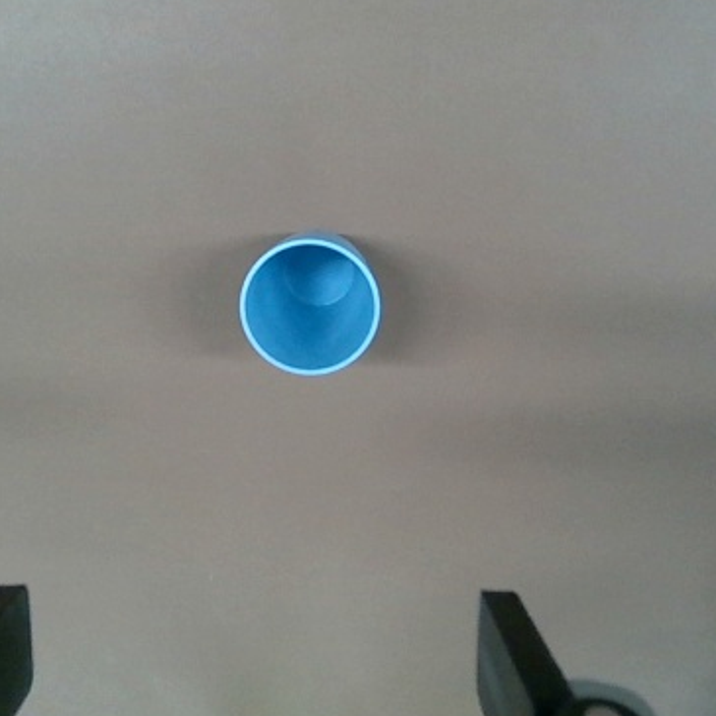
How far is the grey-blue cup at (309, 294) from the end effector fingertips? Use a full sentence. From the end effector fingertips to the grey-blue cup at (309, 294) it is 0.372 meters.
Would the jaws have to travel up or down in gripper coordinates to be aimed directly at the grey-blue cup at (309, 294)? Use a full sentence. To aim directly at the grey-blue cup at (309, 294), the end effector must shift, in its own frame, up.
